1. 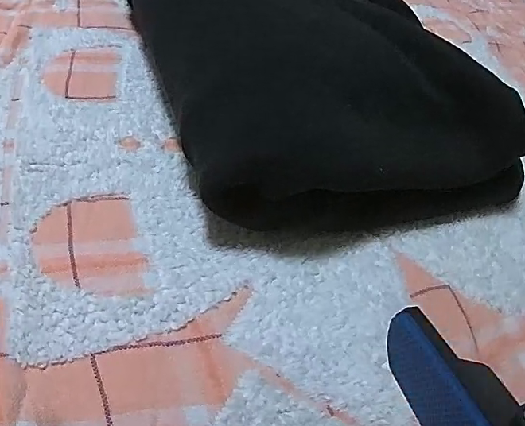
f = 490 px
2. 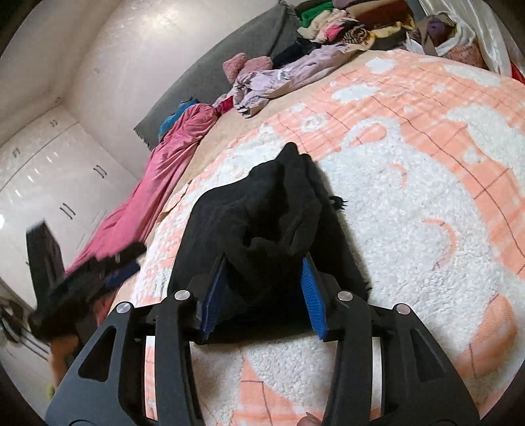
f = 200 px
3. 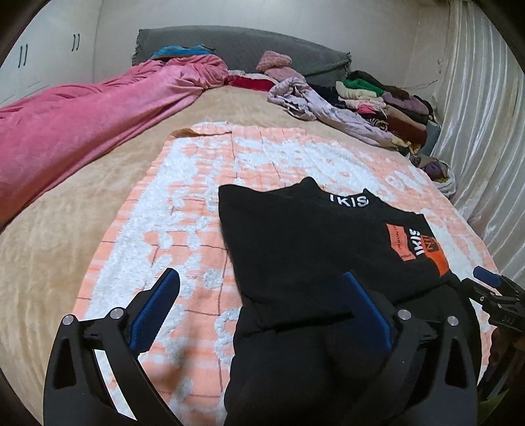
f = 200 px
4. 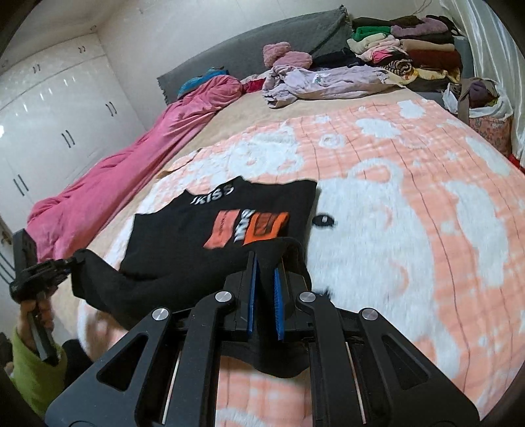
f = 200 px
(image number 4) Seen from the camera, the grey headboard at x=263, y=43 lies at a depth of 1.45 m.
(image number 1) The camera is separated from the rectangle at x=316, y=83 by 0.21 m.
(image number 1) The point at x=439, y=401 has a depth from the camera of 0.09 m.
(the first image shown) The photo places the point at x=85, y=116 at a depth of 0.24 m.
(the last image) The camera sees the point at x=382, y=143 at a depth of 0.34 m.
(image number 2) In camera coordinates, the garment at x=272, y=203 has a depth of 0.19 m.
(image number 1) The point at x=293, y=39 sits 0.22 m from the camera.
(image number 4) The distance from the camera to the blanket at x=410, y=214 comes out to 0.21 m.
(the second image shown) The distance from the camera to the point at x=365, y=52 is 0.52 m.
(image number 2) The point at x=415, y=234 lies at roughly 0.13 m from the camera.
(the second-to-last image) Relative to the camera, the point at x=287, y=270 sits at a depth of 0.18 m.
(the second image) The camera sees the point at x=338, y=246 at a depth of 0.15 m.
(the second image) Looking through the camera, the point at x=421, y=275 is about 0.10 m away.
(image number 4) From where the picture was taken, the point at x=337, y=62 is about 1.28 m away.
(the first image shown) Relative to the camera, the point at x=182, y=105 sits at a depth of 0.22 m.
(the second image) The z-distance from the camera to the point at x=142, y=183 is 0.86 m.
